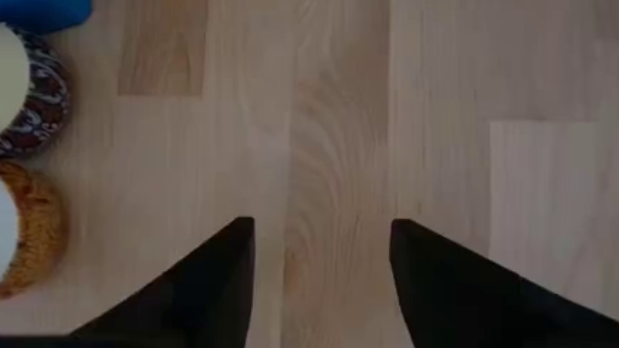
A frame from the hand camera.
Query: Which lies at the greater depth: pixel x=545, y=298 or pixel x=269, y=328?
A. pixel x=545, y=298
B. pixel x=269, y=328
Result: B
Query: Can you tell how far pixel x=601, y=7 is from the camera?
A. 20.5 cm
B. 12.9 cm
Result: A
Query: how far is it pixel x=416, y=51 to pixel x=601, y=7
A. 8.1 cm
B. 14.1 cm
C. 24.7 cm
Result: A
